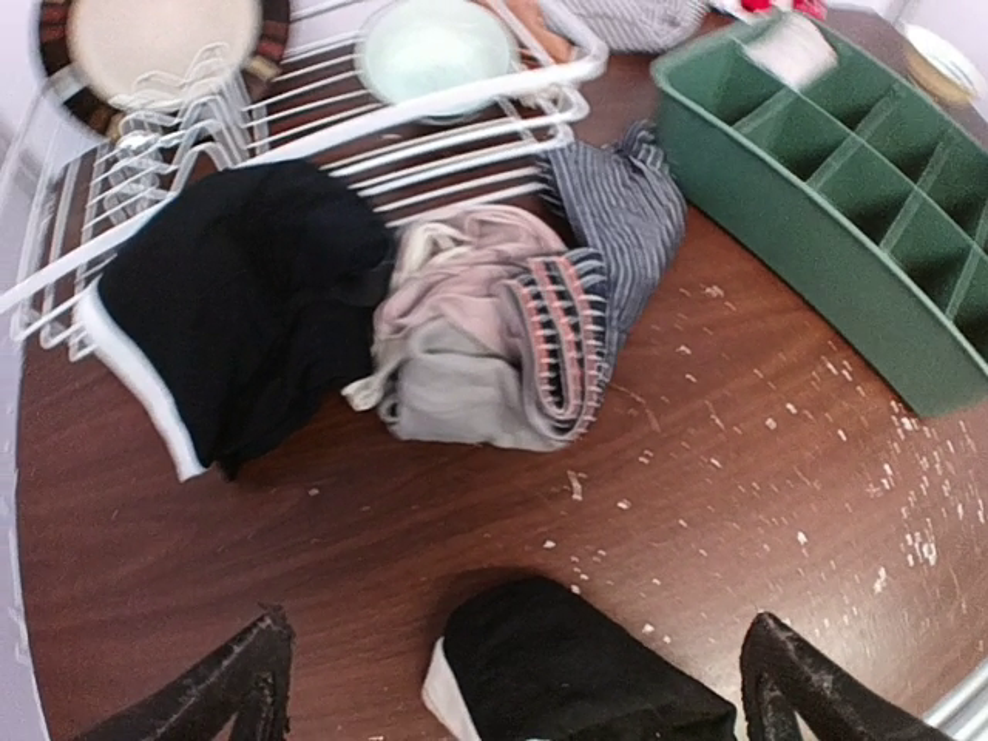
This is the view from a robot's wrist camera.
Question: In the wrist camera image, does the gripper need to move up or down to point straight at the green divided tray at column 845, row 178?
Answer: up

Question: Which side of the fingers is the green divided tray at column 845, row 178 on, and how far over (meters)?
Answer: 0.249 m to the right

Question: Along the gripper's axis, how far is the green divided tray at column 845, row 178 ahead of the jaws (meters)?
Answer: 0.293 m

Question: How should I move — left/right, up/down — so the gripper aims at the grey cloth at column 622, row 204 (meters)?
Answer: 0.065 m to the right, 0.061 m up

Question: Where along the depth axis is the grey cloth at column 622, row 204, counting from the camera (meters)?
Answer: 0.299 m

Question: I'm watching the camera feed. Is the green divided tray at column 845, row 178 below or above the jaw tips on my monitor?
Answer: above

